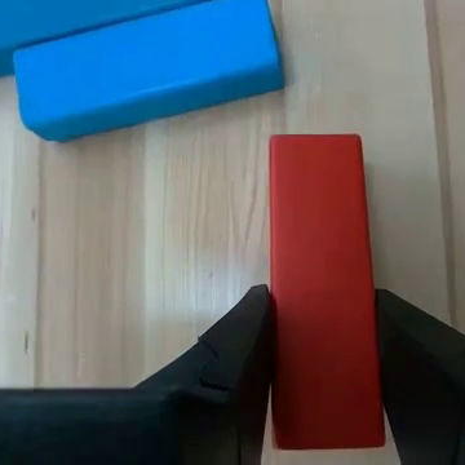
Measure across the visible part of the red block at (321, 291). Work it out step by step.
Real size ≈ 2.4 cm
Edge pixels: (270, 292), (375, 290)
Size in pixels = √((375 − 270)² + (292 − 290)²) = 105 px
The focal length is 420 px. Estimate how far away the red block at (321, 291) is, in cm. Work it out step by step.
Distance from the camera = focal length × real size / size in pixels = 420 × 2.4 / 105 = 9.6 cm
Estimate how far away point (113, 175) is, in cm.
12.8
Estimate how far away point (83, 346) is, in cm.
12.2
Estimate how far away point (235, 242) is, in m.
0.12
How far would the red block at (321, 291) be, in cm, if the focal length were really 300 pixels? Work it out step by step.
Distance from the camera = focal length × real size / size in pixels = 300 × 2.4 / 105 = 6.9 cm
